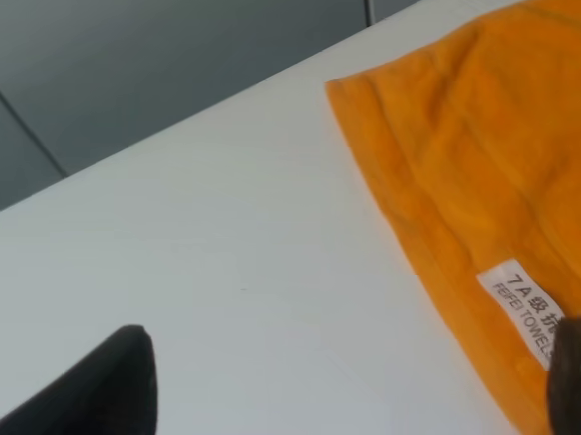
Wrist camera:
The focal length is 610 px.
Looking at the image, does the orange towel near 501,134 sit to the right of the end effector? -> yes
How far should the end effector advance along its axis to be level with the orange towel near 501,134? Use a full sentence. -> The orange towel near 501,134 lies ahead of the gripper tips, along the gripper axis, by 34.1 centimeters.
